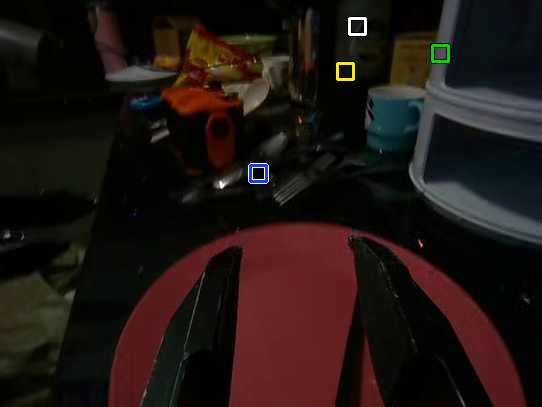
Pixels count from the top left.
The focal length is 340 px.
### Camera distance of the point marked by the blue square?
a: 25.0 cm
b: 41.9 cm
b

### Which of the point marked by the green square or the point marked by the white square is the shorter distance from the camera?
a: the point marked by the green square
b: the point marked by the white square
a

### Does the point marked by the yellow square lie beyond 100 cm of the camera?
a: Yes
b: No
b

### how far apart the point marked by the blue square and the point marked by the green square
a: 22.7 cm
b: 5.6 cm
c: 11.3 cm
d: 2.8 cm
a

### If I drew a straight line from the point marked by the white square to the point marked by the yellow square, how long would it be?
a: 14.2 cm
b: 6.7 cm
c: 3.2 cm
b

